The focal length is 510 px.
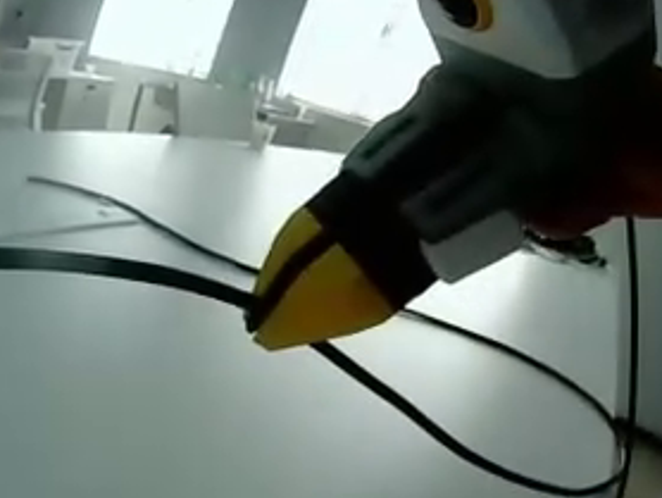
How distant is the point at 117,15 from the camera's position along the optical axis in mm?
4225

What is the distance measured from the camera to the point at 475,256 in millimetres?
156

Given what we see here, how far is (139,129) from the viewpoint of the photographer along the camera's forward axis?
353.3 cm

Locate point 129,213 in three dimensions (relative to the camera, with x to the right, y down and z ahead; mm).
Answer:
(-259, -53, 615)

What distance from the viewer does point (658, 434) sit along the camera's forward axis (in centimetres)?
201.2

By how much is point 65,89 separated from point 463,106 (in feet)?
12.480

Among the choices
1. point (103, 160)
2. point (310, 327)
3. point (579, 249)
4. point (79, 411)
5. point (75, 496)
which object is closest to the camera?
point (310, 327)

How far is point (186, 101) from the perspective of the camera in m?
1.505

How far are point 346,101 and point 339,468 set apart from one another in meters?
2.907

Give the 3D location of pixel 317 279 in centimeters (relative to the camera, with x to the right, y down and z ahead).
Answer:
(-0.4, 1.0, 16.8)

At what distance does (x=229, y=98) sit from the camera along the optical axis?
1.659 m

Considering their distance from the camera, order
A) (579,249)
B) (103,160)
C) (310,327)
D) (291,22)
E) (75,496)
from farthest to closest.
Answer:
1. (291,22)
2. (579,249)
3. (103,160)
4. (75,496)
5. (310,327)

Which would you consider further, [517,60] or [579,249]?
[579,249]

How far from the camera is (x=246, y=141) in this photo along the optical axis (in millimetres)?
1703

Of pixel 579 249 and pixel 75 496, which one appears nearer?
pixel 75 496

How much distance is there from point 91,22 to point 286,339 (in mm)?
5420

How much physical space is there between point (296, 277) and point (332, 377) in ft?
0.712

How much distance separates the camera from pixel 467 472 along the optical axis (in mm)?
304

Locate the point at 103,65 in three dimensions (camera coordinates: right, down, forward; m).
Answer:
(-2.160, -1.792, 4.217)

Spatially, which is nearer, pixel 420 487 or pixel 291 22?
pixel 420 487

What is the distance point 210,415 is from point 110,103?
12.809 ft

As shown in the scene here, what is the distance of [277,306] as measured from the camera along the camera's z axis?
0.574ft

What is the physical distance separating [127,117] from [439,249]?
403.9 cm
